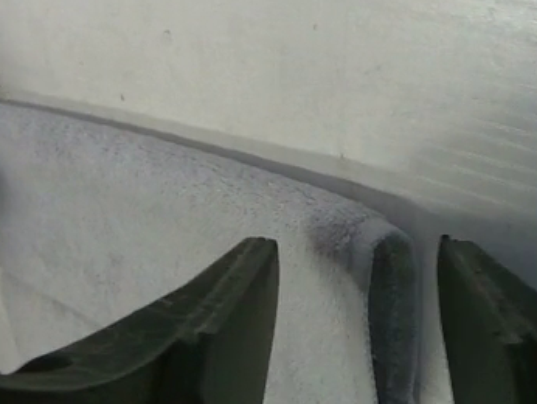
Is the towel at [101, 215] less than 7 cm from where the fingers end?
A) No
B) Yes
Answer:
A
